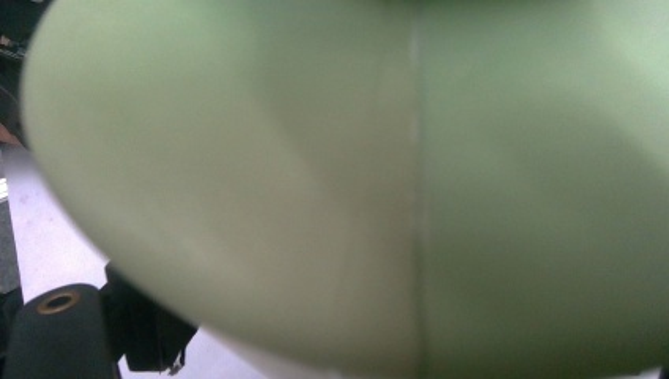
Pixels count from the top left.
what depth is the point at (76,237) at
From the lens, the point at (76,237) is about 224 mm away.
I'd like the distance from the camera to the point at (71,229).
The point at (71,229) is at a depth of 228 mm.
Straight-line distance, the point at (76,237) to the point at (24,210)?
The straight-line distance between the point at (76,237) and the point at (24,210) is 50 mm.
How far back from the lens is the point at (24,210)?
Seen from the camera, the point at (24,210) lies at a depth of 237 mm.
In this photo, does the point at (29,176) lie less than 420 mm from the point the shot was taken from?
yes
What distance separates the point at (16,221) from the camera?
The range from the camera to the point at (16,221) is 232 mm.
